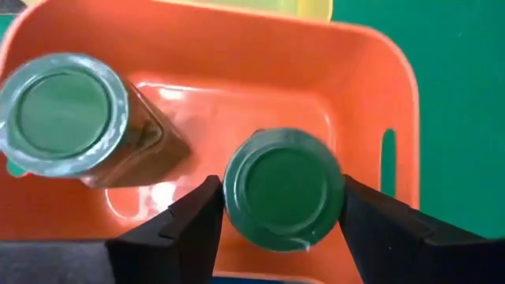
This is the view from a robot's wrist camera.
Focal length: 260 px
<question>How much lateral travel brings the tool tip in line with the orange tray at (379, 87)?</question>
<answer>For the orange tray at (379, 87): 6.7 cm right.</answer>
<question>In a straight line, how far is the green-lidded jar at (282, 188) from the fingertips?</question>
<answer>Around 2.3 cm to the green-lidded jar at (282, 188).</answer>
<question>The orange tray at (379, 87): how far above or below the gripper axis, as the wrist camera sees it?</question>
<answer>A correction of 3.5 cm up.</answer>
